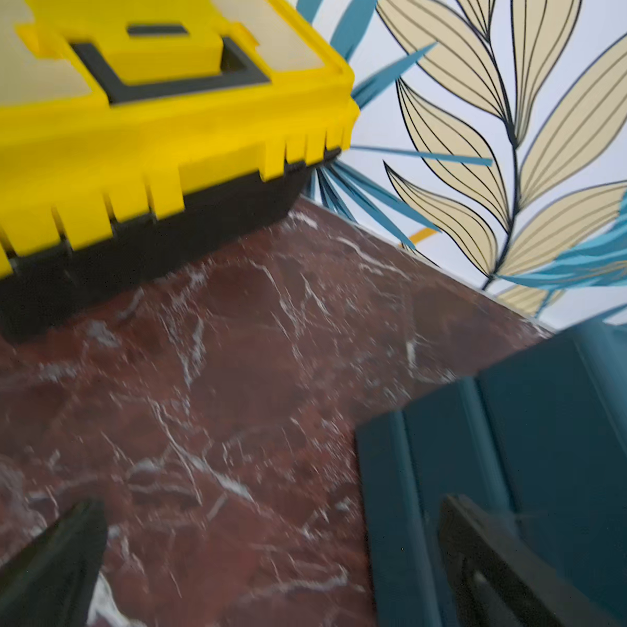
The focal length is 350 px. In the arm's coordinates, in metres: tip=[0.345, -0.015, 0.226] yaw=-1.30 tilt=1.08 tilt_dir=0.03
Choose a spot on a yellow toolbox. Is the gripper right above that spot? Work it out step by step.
Yellow toolbox: at (73, 135)
Spot straight below the gripper: (154, 532)
Error right in the image ≈ -0.092 m
Error up in the image ≈ 0.158 m
Image right, in the arm's axes = (cos(yaw), sin(yaw)) = (cos(-1.30), sin(-1.30)) = (0.267, -0.964)
Image up, in the arm's axes = (-sin(yaw), cos(yaw)) = (0.964, 0.267)
Move = error right · image right + error up · image up = -0.092 · (0.267, -0.964) + 0.158 · (0.964, 0.267) = (0.128, 0.131) m
New position = tip + move = (0.345, -0.015) + (0.128, 0.131) = (0.473, 0.116) m
Distance to move = √(0.128² + 0.131²) = 0.183 m
Lined up (within 0.02 m)? 0.183 ≥ 0.02, so no
